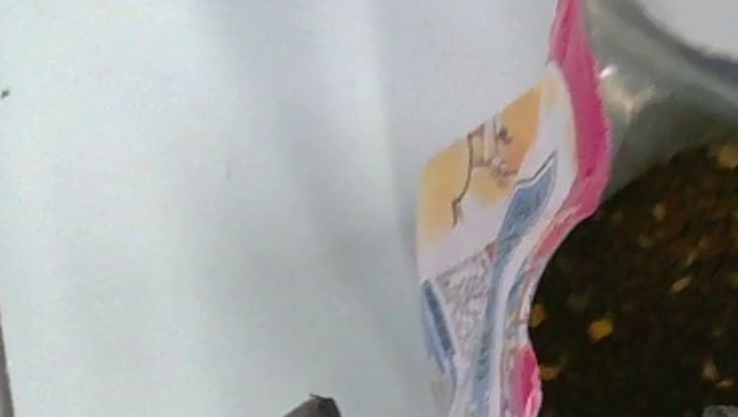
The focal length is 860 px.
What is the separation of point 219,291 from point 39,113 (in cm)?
18.1

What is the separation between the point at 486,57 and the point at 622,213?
0.22 meters

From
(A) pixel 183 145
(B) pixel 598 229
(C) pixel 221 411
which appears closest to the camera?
(B) pixel 598 229

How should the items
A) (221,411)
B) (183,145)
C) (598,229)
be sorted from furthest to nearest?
1. (183,145)
2. (221,411)
3. (598,229)

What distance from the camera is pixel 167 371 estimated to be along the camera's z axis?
556 mm

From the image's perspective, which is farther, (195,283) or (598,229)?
(195,283)

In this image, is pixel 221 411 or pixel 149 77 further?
pixel 149 77

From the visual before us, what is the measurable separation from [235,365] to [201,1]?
0.25 m

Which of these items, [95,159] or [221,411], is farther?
[95,159]

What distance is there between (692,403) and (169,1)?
0.44 metres

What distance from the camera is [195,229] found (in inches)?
22.83

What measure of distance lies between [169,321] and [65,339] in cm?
6.9

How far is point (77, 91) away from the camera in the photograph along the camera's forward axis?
0.63 m

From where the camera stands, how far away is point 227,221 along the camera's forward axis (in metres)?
0.58

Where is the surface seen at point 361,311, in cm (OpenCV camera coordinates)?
(-0.3, 6.4, 53.7)

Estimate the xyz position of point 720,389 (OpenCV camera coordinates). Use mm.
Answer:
(159, 81, 366)

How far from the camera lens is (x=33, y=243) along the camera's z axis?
1.984ft

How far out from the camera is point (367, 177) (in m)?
0.56

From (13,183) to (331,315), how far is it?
23.6 centimetres

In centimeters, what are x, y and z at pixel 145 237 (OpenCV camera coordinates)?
(-13.9, 2.1, 58.7)

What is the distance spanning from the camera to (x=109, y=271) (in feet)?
1.92

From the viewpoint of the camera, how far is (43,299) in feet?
1.94

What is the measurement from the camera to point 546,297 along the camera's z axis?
1.232 feet
